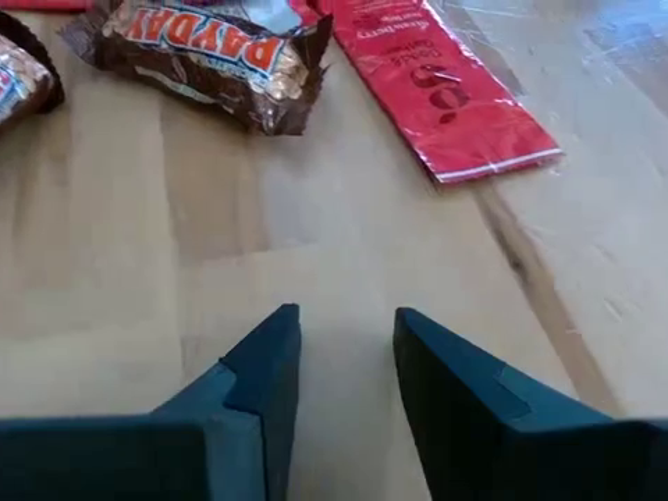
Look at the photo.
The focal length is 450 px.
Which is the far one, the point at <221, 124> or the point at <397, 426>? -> point at <221, 124>
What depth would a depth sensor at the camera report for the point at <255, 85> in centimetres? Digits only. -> 13.5
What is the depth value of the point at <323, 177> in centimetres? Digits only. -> 13.8
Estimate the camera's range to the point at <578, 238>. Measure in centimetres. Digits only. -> 13.3
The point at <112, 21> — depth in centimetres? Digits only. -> 14.8
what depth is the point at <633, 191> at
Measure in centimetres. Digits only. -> 14.5
